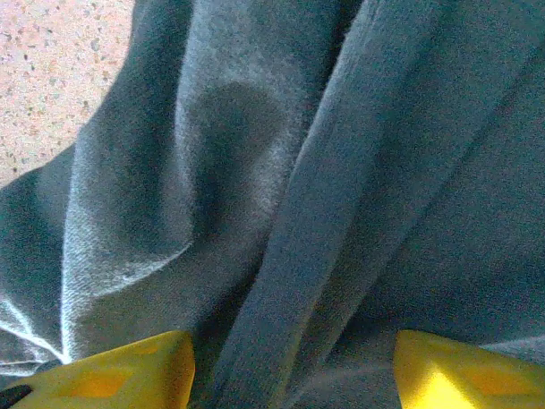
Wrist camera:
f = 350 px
Relative to the jaws, the side-to-side position of the t-shirt @ x=340, y=179 is 1.0 cm right.
For pointing at the t-shirt @ x=340, y=179, the required shift in the wrist image is up.
The t-shirt @ x=340, y=179 is at a depth of 7.3 cm.
